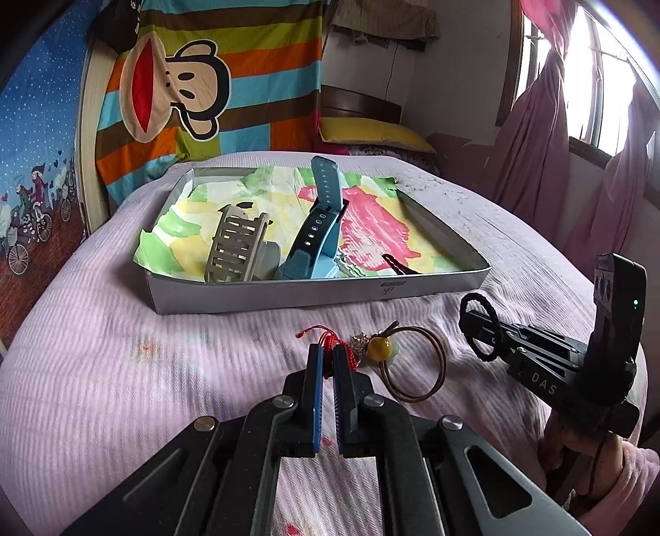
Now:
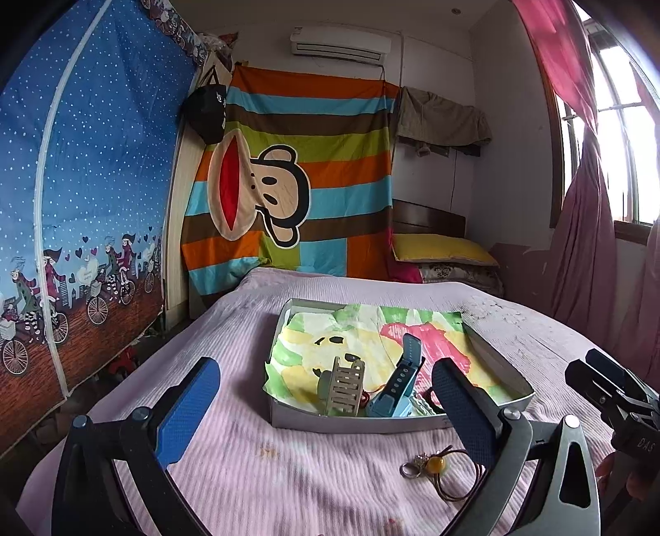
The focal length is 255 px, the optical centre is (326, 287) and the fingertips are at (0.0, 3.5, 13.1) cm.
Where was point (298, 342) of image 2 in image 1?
[198, 211]
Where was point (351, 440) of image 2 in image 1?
[261, 320]
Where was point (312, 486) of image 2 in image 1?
[205, 393]
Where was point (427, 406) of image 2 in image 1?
[359, 272]
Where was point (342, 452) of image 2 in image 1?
[248, 338]
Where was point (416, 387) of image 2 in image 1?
[344, 249]
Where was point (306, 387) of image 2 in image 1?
[202, 258]
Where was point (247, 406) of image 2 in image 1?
[126, 293]
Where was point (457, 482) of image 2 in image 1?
[412, 373]
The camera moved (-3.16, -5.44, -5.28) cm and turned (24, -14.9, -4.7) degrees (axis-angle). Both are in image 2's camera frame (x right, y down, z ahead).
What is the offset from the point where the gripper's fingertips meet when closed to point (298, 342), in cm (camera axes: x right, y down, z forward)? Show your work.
Same point in image 1: (198, 211)
Lens distortion: too large to triangulate
Depth by eye ≈ 35.8 cm
Right of the camera = (x − centre x) × depth ÷ focal length = (298 − 326) × 35.8 ÷ 255 = -3.9 cm
Down from the camera = (y − centre y) × depth ÷ focal length = (342 − 287) × 35.8 ÷ 255 = 7.7 cm
Offset = (right, down, depth) − fingertips = (-3.9, 7.7, 35.8) − (0.0, 3.5, 13.1) = (-3.9, 4.2, 22.7) cm
Would closing now pinch that exact spot? no
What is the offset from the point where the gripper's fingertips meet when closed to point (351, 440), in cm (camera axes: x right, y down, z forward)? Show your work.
Same point in image 1: (261, 320)
Lens distortion: too large to triangulate
Depth by eye ≈ 21.3 cm
Right of the camera ≈ 2.4 cm
Down from the camera ≈ 14.8 cm
Offset = (right, down, depth) − fingertips = (2.4, 14.8, 21.3) − (0.0, 3.5, 13.1) = (2.4, 11.3, 8.2) cm
Would closing now pinch that exact spot? no
